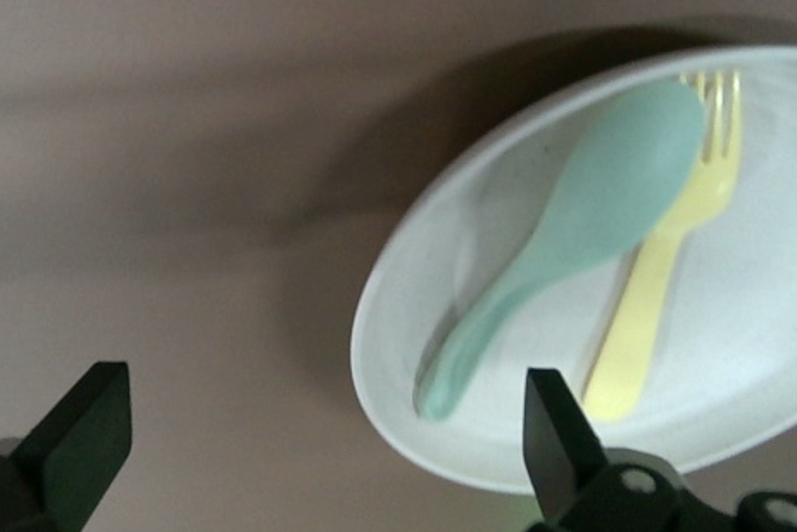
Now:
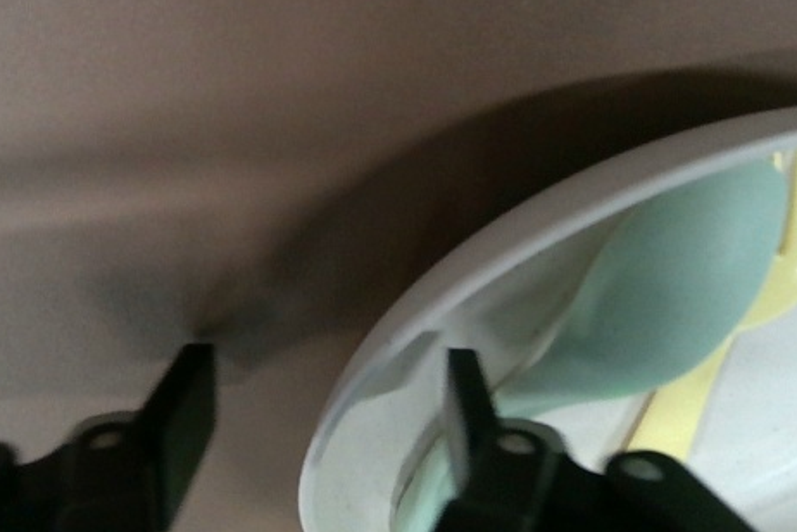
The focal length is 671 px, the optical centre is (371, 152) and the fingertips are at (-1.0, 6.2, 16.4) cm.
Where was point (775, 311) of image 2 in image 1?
[707, 214]
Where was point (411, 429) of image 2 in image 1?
[431, 315]
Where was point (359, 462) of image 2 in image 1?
[391, 336]
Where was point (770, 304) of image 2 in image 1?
[703, 209]
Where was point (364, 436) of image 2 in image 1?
[397, 307]
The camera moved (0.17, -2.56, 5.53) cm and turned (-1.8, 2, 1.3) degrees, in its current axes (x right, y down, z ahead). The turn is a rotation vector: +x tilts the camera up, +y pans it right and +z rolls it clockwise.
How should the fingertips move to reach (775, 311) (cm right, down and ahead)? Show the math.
Same point in image 1: (707, 214)
Lens distortion: small
With the camera's turn undone = (707, 214) rotated by (1.8, -2, -1.3) degrees = (679, 185)
Disparity in y = 185 − 311 = -126 px
Pixels from centre = 185 − 152 = 33 px
Depth = (focal length × move down − pixels from centre × move ahead) / disparity = (671 × (-2.56) − 33 × 5.53) / (-126) = (-1717.76 − 182.49) / (-126) = -1900.25 / (-126) = 15.1 cm
Right of the camera = (x − centre x) × depth / focal length = (775 − 371) × 15.1 / 671 = 9.1 cm
Down from the camera = (y − centre y) × depth / focal length = (311 − 152) × 15.1 / 671 = 3.6 cm
Offset = (right, down, depth) − fingertips = (9.1, 3.6, 15.1) − (-1.0, 6.2, 16.4) = (10.1, -2.6, -1.3) cm
Would closing now pinch that exact spot? no
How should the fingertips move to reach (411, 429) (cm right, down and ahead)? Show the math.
Same point in image 1: (431, 315)
Lens distortion: small
With the camera's turn undone = (431, 315) rotated by (1.8, -2, -1.3) degrees = (411, 291)
Disparity in y = 291 − 429 = -138 px
Pixels from centre = 291 − 152 = 139 px
Depth = (focal length × move down − pixels from centre × move ahead) / disparity = (671 × (-2.56) − 139 × 5.53) / (-138) = (-1717.76 − 768.67) / (-138) = -2486.43 / (-138) = 18.0 cm
Right of the camera = (x − centre x) × depth / focal length = (411 − 371) × 18.0 / 671 = 1.1 cm
Down from the camera = (y − centre y) × depth / focal length = (429 − 152) × 18.0 / 671 = 7.4 cm
Offset = (right, down, depth) − fingertips = (1.1, 7.4, 18.0) − (-1.0, 6.2, 16.4) = (2.1, 1.2, 1.6) cm
Would closing now pinch that exact spot? maybe
